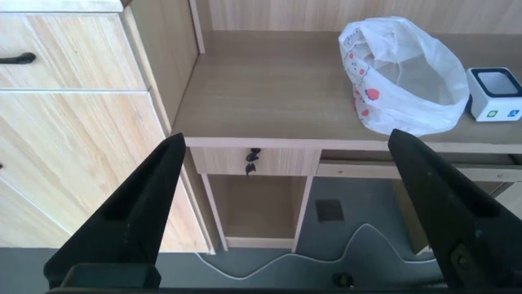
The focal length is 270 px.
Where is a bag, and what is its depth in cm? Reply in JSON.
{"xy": [404, 77], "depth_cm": 67.0}
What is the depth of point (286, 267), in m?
1.03
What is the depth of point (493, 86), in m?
0.58
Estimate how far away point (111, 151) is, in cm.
57.3
